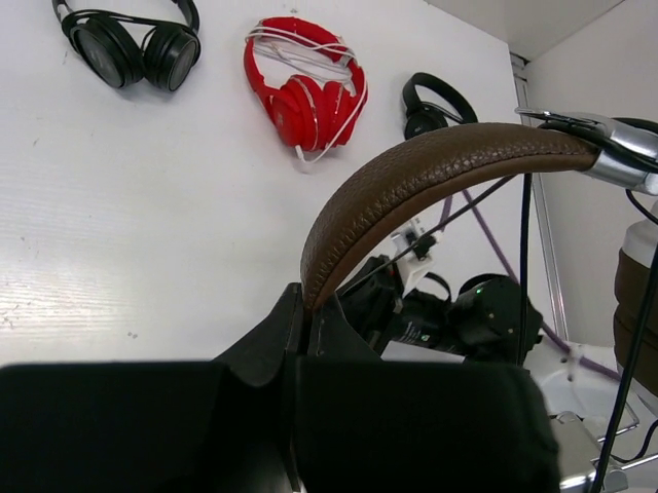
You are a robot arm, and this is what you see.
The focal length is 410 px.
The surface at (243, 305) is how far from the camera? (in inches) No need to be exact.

18 inches.

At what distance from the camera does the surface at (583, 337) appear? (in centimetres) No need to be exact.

76 centimetres.

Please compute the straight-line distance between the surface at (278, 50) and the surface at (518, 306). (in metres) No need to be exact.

0.45 metres.

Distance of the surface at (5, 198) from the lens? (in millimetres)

369 millimetres.

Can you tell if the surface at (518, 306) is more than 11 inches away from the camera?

Yep.

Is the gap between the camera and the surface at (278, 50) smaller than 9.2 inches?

Nope.

